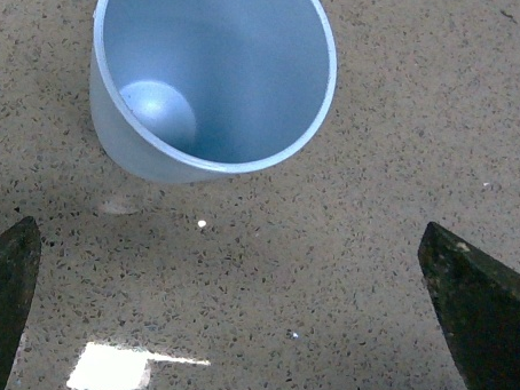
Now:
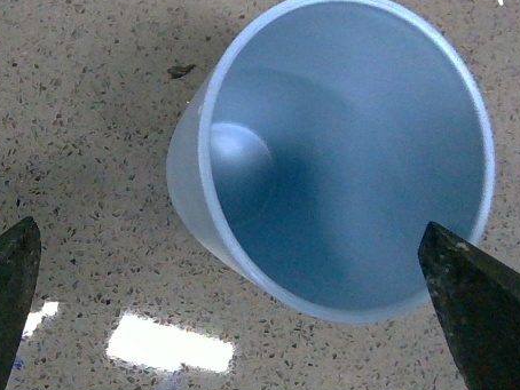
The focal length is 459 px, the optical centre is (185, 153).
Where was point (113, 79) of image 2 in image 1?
[43, 49]
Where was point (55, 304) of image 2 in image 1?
hidden
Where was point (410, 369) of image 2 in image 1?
[330, 285]
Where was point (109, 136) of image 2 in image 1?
[43, 98]
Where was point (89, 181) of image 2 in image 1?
[27, 137]
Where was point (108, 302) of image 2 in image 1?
[52, 243]
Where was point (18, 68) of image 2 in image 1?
out of view
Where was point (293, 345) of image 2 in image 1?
[224, 271]
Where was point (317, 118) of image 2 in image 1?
[218, 60]
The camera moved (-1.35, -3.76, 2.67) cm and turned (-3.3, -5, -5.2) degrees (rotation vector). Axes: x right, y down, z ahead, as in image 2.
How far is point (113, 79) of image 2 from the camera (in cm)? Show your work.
In image 1: (43, 49)
Lens distortion: small
Without the rotation = (43, 49) rotated by (3.3, 5, 5.2) degrees = (95, 13)
Shift in y = 13 - 79 = -66 px
Pixels from centre = 13 - 153 = -140 px
Depth = (focal length · move down - pixels from centre · move ahead) / shift = (459 · (-3.76) - (-140) · 2.67) / (-66) = (-1725.84 - (-373.8)) / (-66) = -1352.04 / (-66) = 20.5 cm
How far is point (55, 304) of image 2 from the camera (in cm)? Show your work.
In image 1: hidden, so can't triangulate
Depth ≈ 18.4 cm
